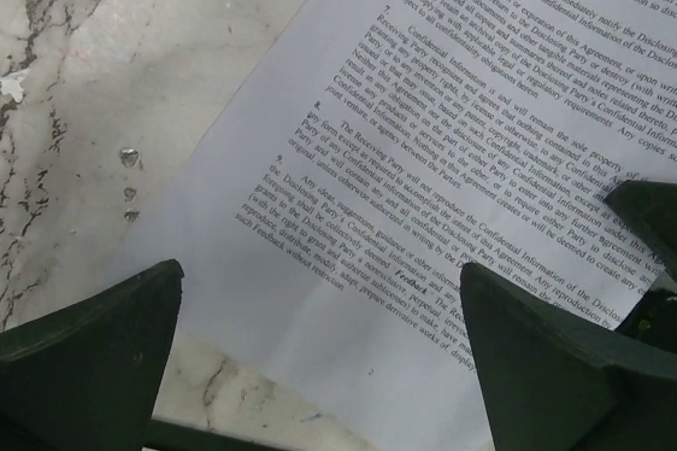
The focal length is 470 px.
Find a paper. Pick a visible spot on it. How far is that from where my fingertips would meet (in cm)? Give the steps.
Where the fingertips would meet: pixel (319, 273), depth ≈ 14.9 cm
Paper: pixel (448, 111), depth ≈ 18.9 cm
Forward = object depth - fingertip depth = 18.9 - 14.9 = 4.0 cm
Right of the fingertips ≈ 5.0 cm
Down from the fingertips ≈ -6.0 cm
Total distance = √(forward² + right² + down²) = √(4.0² + 5.0² + (-6.0)²) = 8.8 cm
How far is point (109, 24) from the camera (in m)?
0.15
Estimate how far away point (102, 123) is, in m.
0.15
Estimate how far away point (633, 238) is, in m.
0.18
